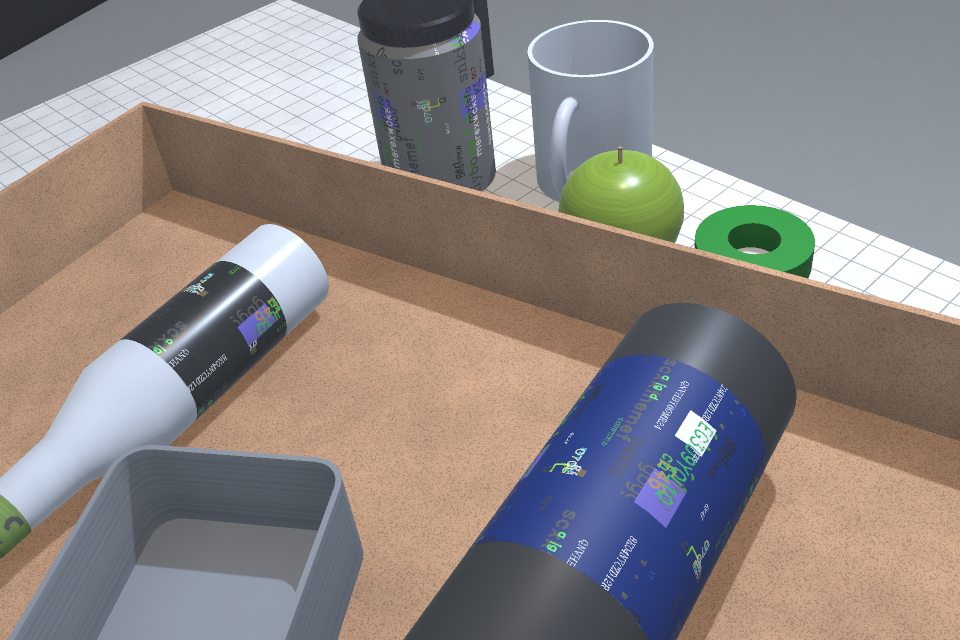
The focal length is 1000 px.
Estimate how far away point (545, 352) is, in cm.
57.8
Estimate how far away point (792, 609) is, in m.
0.437
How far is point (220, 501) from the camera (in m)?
0.491
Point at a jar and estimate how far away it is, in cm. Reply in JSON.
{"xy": [428, 88], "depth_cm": 63.8}
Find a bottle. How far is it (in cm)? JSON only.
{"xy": [166, 371], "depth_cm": 52.1}
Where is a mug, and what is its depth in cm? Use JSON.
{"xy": [588, 99], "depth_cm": 63.3}
